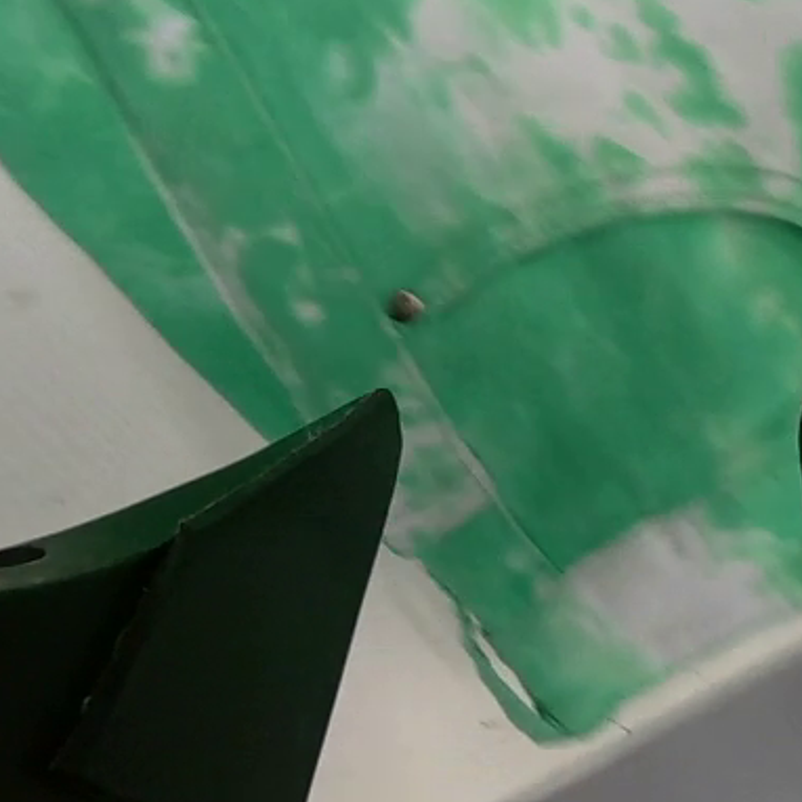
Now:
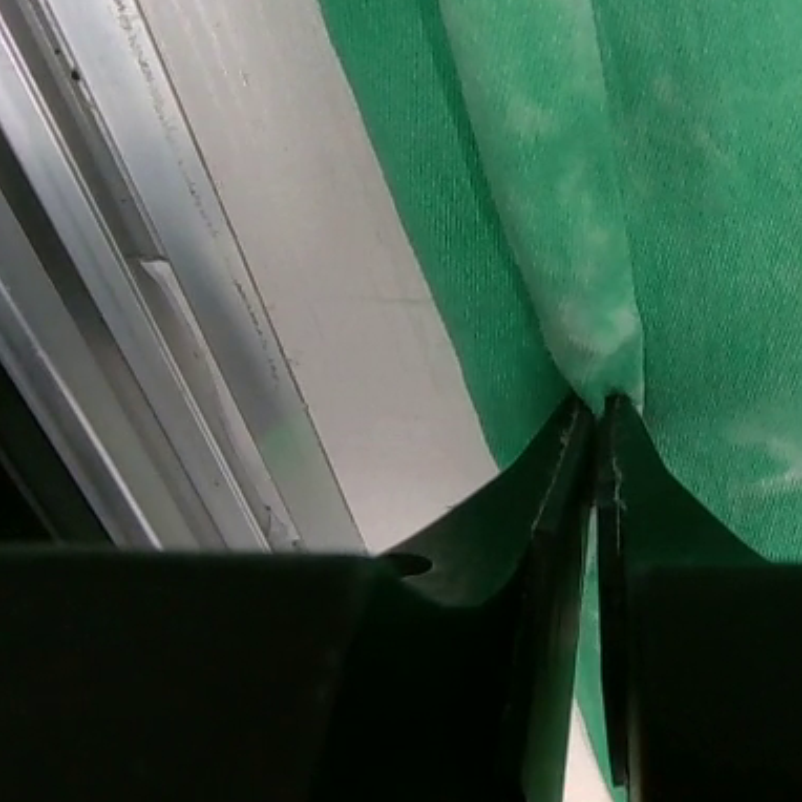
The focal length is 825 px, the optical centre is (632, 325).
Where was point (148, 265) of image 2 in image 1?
out of view
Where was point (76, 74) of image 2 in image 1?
out of view
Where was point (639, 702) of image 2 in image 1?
on the gripper
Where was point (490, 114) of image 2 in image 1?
out of view
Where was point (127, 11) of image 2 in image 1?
out of view
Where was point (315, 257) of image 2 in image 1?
out of view
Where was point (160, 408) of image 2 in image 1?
out of view
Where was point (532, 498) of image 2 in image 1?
on the gripper
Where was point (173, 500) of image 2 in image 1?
out of view
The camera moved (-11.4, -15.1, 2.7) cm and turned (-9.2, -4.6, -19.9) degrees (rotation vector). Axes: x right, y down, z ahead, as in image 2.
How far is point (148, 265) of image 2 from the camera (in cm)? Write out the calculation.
Match in image 1: out of view, so can't triangulate
Depth by eye ~ 14.3 cm
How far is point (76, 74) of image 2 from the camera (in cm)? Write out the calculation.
Match in image 1: out of view, so can't triangulate
Depth by eye ~ 12.6 cm
